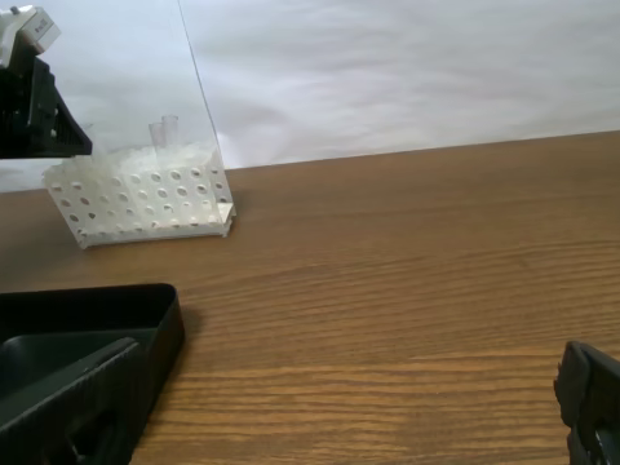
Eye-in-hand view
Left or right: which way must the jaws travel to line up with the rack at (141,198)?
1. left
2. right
1
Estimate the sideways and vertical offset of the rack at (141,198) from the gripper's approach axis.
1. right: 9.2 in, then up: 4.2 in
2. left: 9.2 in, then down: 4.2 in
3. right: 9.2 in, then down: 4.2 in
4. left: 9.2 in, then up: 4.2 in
2
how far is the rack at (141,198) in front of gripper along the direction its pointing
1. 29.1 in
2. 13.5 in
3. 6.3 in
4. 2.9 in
2
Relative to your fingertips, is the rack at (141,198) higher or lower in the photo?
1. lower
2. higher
2
